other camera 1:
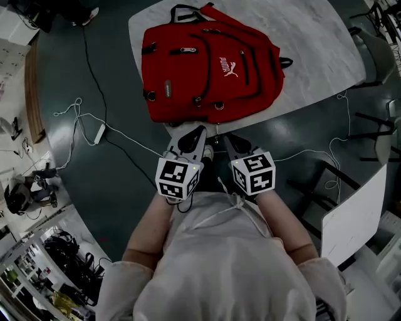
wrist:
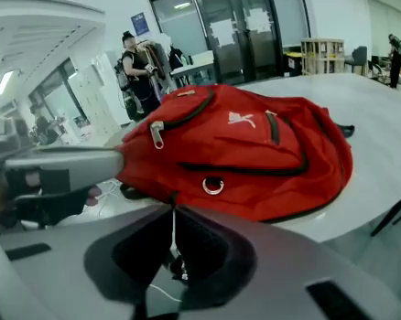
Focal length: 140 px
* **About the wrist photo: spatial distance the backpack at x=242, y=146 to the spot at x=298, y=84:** 57 cm
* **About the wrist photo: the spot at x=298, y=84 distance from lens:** 51 cm
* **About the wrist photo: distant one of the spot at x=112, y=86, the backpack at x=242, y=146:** the spot at x=112, y=86
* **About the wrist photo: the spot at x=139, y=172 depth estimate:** 23 cm
